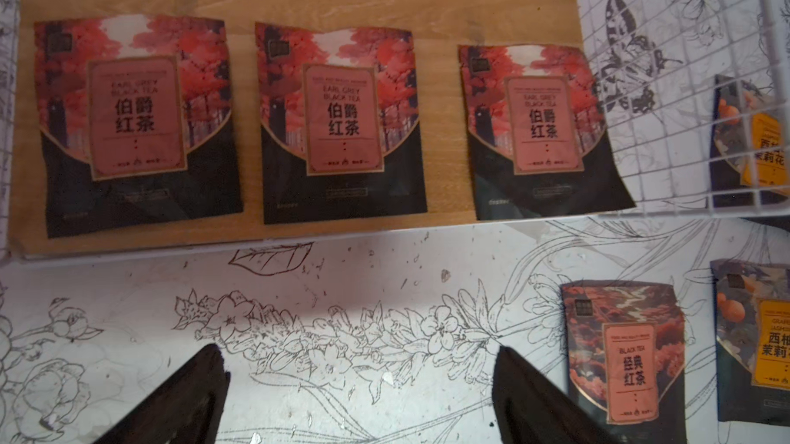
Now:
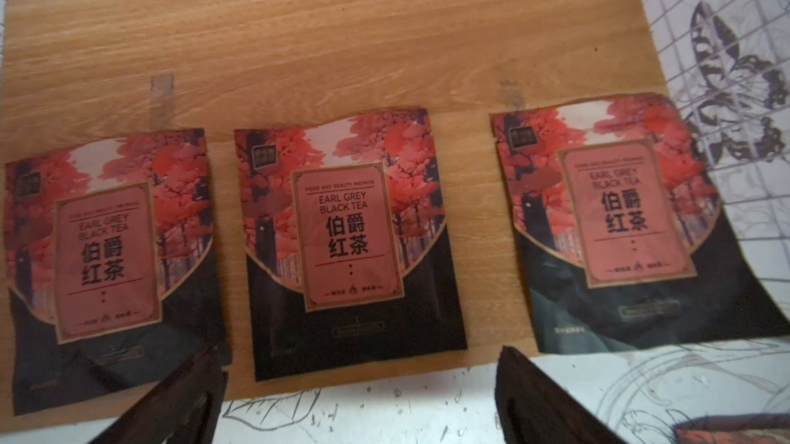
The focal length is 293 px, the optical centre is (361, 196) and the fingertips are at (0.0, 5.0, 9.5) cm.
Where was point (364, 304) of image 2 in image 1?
[352, 173]
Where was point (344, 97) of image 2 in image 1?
[346, 14]
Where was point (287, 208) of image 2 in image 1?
[296, 91]
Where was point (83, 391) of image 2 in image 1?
[114, 222]
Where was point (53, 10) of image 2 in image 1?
out of view
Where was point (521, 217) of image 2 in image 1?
[473, 122]
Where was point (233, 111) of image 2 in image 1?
[250, 10]
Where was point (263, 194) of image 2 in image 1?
[277, 79]
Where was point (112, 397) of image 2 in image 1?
[139, 230]
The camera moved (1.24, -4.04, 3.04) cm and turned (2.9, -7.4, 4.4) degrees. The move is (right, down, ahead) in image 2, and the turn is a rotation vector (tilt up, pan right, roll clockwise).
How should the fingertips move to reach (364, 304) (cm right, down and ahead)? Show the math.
Same point in image 1: (352, 173)
Lens distortion: small
Without the rotation = (352, 173) rotated by (-2.9, 7.4, -4.4) degrees = (389, 187)
Disparity in y = 187 − 304 = -117 px
Pixels from centre = 187 − 196 = -9 px
Depth = (focal length × move down − pixels from centre × move ahead) / disparity = (293 × (-4.04) − (-9) × 3.04) / (-117) = (-1183.72 − (-27.36)) / (-117) = -1156.36 / (-117) = 9.9 cm
Right of the camera ≈ 0.1 cm
Down from the camera ≈ 3.4 cm
From the fingertips = (right, down, depth) − fingertips = (0.1, 3.4, 9.9) − (0.0, 5.0, 9.5) = (0.1, -1.6, 0.4) cm
Would the fingertips close on that exact spot? maybe
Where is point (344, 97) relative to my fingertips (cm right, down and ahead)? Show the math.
Same point in image 1: (346, 14)
Lens distortion: small, but non-square pixels can throw off triangulation
Depth by eye ≈ 12.3 cm
Right of the camera ≈ -0.7 cm
Down from the camera ≈ -3.9 cm
From the fingertips = (right, down, depth) − fingertips = (-0.7, -3.9, 12.3) − (0.0, 5.0, 9.5) = (-0.7, -8.9, 2.8) cm
Would the fingertips close on that exact spot? no
